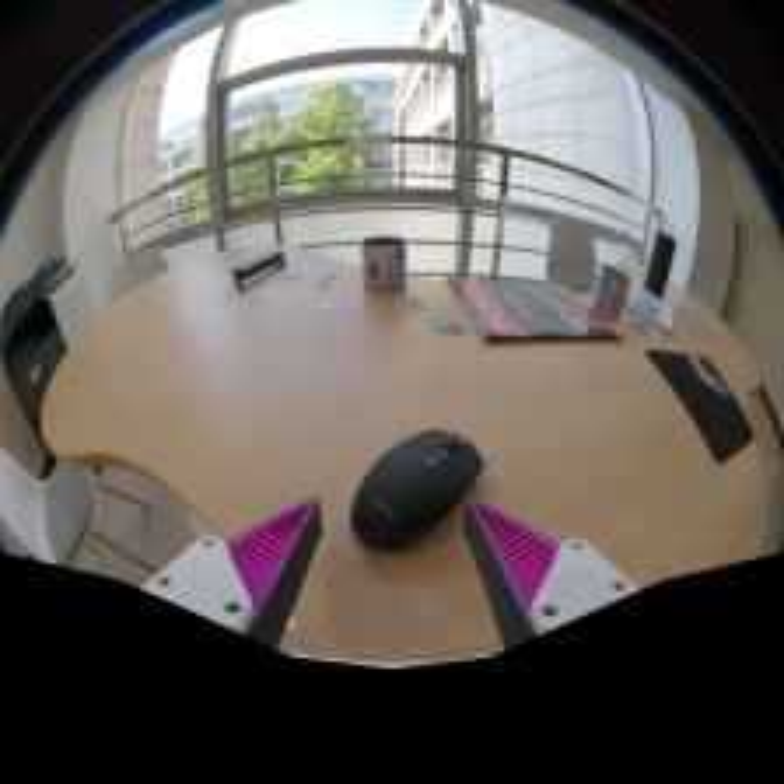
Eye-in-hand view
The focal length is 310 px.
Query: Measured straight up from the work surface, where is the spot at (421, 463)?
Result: approx. 3.7 centimetres
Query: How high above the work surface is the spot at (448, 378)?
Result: approx. 0.0 centimetres
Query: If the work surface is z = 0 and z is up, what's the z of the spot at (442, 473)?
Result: approx. 3.4 centimetres
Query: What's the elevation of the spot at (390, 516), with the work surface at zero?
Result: approx. 3.4 centimetres
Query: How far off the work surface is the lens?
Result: approx. 20.8 centimetres
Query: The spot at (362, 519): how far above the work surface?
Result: approx. 2.5 centimetres
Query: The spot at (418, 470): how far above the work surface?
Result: approx. 3.7 centimetres
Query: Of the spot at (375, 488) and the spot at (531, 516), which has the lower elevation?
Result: the spot at (531, 516)
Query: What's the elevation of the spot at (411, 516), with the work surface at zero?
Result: approx. 3.1 centimetres
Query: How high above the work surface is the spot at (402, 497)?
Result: approx. 3.7 centimetres
